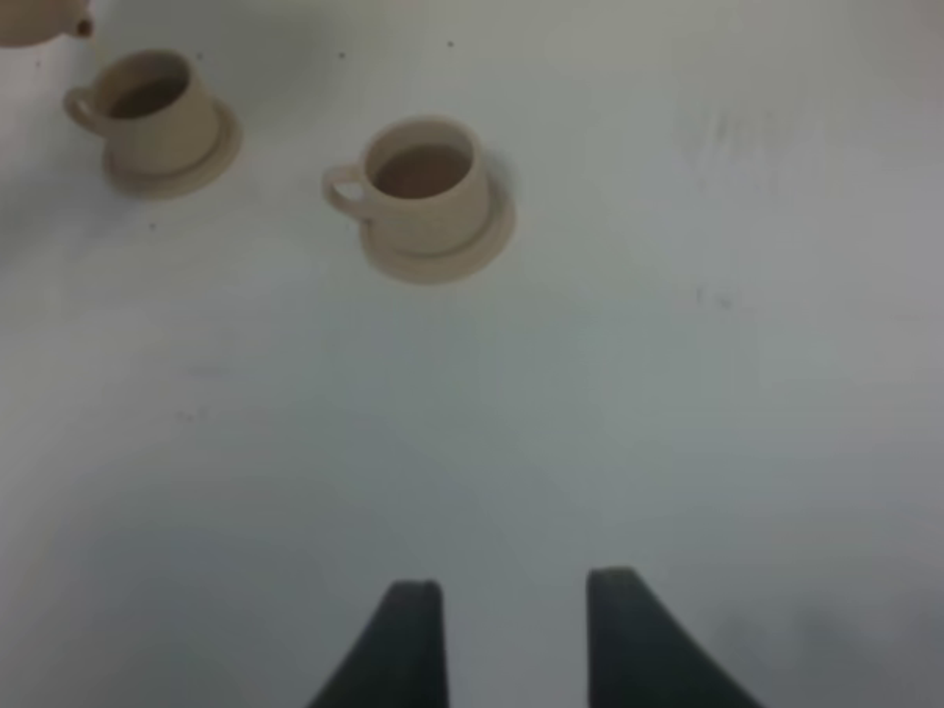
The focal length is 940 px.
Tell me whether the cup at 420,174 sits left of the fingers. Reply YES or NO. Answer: YES
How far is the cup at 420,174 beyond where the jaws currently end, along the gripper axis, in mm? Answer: roughly 294 mm
